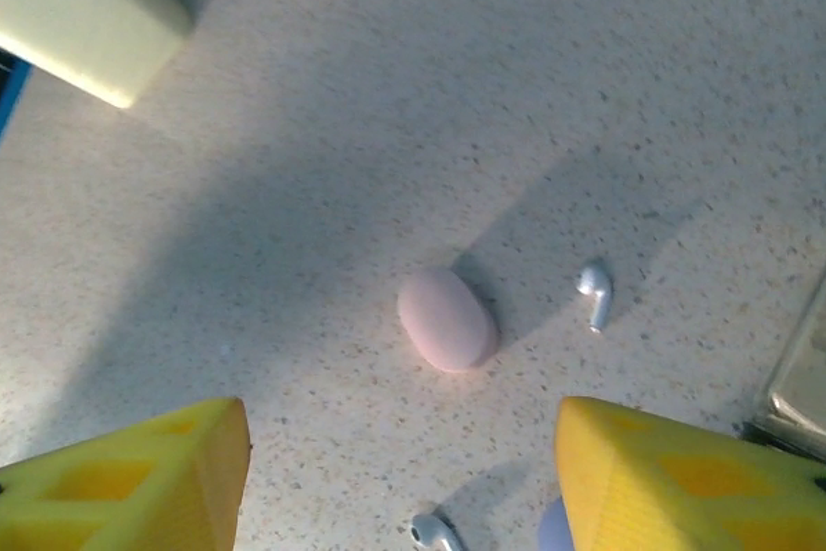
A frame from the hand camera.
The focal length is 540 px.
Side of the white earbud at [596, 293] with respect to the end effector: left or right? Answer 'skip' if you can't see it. right
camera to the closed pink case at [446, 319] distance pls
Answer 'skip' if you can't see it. 279 mm
